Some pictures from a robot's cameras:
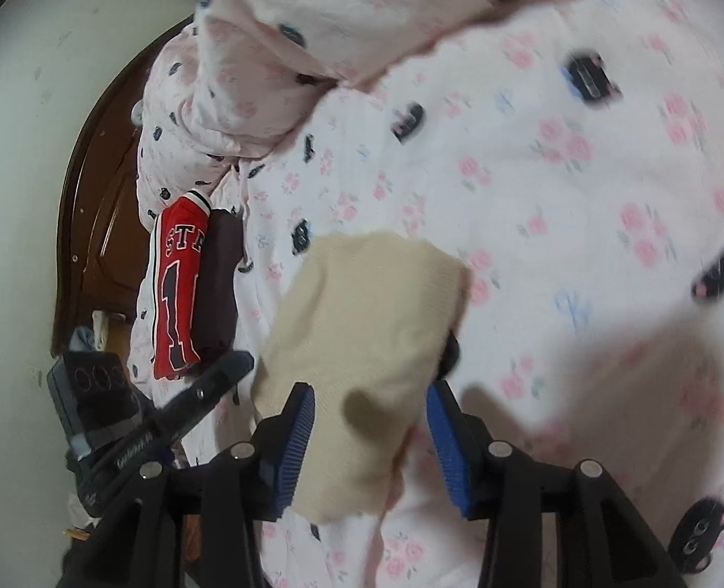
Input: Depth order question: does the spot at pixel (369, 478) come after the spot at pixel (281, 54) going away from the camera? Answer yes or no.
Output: no
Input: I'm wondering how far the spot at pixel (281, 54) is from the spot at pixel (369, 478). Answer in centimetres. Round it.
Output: 34cm
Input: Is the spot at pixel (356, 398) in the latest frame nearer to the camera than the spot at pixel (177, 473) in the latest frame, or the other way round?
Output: the spot at pixel (177, 473) in the latest frame
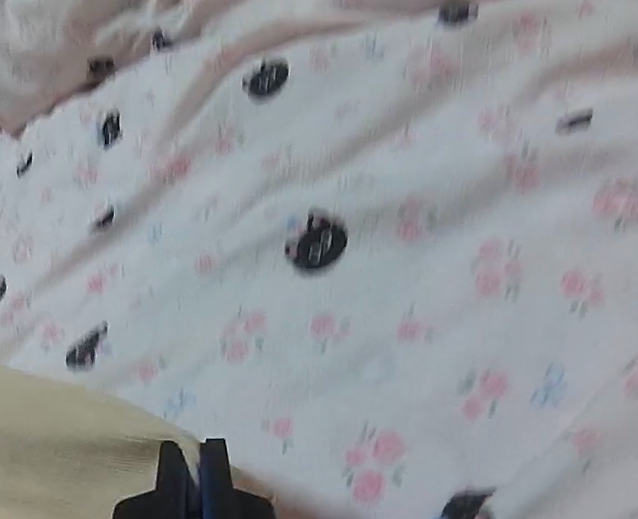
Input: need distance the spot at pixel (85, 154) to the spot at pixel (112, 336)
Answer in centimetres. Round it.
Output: 21cm
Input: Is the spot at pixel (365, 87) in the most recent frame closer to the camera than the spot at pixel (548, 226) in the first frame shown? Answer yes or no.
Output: no
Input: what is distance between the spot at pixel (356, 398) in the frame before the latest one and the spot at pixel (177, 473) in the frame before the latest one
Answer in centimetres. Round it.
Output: 10cm
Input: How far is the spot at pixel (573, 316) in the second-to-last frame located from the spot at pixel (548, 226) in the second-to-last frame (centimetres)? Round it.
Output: 5cm
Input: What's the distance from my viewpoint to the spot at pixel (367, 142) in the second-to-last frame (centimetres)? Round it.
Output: 23cm
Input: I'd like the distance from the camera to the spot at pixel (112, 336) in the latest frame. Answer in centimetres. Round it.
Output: 26cm
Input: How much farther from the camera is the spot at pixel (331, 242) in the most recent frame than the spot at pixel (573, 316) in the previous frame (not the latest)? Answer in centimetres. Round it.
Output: 14cm
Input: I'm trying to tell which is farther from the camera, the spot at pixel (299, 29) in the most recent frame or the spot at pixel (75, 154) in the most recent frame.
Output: the spot at pixel (75, 154) in the most recent frame
